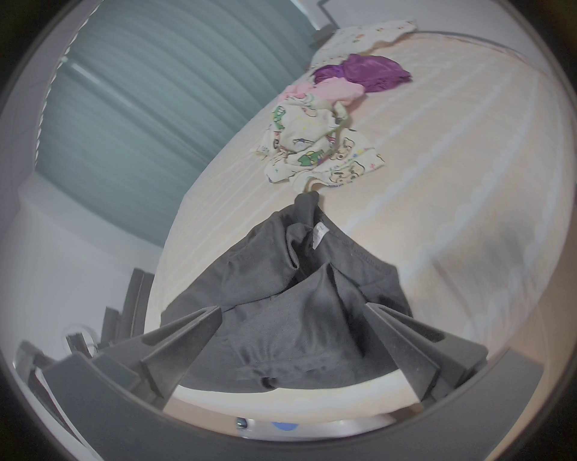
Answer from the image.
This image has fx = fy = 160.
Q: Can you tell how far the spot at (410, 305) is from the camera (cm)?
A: 10.1 cm
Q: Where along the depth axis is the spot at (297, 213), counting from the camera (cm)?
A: 20.7 cm
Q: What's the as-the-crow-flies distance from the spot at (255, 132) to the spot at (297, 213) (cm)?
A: 65.2 cm
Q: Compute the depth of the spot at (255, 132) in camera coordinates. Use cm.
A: 65.7 cm
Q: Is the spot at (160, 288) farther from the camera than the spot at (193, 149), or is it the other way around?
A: the spot at (193, 149)
